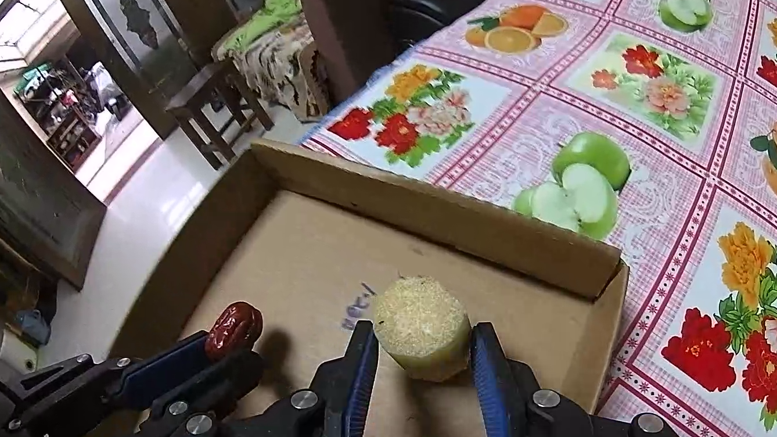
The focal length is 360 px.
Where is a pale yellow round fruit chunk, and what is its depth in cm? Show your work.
Pixel: (420, 323)
Edges: (394, 358), (455, 298)
Apparent span = sqrt((455 - 394)**2 + (358 - 298)**2) = 86 px
Actual span ~ 2.8 cm
Distance from the camera = focal length * actual span / apparent span = 360 * 2.8 / 86 = 11.7 cm
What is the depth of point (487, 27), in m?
0.26
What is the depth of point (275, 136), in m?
1.70
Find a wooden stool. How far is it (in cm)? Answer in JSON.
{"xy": [220, 76], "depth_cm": 139.9}
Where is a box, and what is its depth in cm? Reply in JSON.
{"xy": [301, 234], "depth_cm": 19.1}
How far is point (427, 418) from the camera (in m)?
0.13
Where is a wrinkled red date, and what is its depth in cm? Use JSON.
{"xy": [239, 326], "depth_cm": 13.5}
